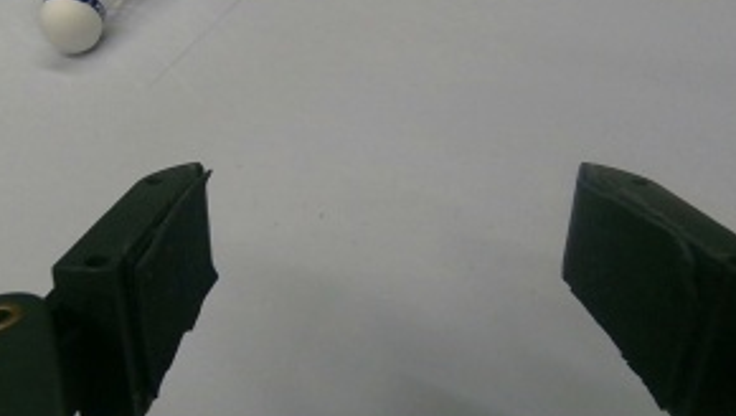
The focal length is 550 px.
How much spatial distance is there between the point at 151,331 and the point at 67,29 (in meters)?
0.208

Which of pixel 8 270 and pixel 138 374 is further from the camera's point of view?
pixel 8 270

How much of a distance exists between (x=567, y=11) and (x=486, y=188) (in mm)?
109

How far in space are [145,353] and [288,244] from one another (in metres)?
0.091

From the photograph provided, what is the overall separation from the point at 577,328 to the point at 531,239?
28 mm

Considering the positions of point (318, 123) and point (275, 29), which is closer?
point (318, 123)

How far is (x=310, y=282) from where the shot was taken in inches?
6.03

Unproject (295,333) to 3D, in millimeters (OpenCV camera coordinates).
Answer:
(-19, 32, 143)

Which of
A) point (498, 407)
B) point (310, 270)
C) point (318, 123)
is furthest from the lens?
point (318, 123)

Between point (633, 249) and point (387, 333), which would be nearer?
point (633, 249)

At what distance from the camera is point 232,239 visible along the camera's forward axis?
16.5 centimetres

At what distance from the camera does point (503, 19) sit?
9.10 inches

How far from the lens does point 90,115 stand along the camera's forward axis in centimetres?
21.2

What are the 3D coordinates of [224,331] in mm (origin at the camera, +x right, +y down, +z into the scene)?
(-38, 32, 145)

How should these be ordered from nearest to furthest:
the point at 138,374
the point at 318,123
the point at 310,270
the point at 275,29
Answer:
the point at 138,374
the point at 310,270
the point at 318,123
the point at 275,29

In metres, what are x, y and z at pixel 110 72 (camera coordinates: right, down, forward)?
(-0.111, -0.059, 0.231)

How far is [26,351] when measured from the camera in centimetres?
5.9

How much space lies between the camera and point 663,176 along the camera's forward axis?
0.552 ft

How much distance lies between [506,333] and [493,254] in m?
0.024

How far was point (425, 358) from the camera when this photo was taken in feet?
0.447

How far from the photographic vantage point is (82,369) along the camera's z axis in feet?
0.227

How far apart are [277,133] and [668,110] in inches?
5.23

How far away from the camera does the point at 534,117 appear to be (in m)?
0.189
